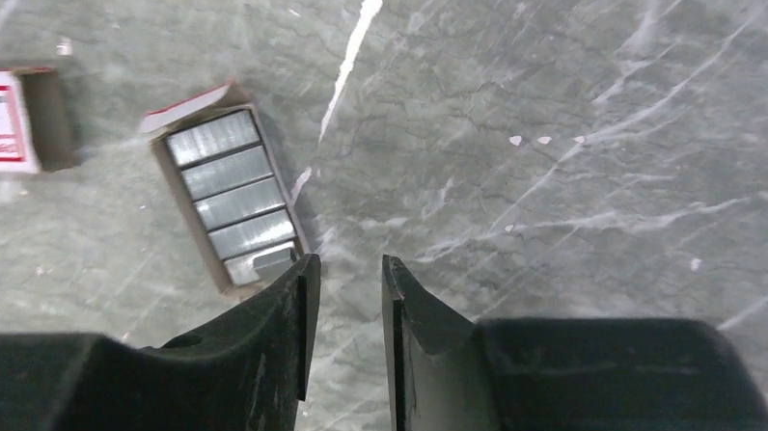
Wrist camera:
**gripper pushed 5 cm where it points... still short of the red-and-white box @ (11, 131)? True or false?**
False

**For the next grasp on the red-and-white box @ (11, 131), shift left or shift right?**
Left

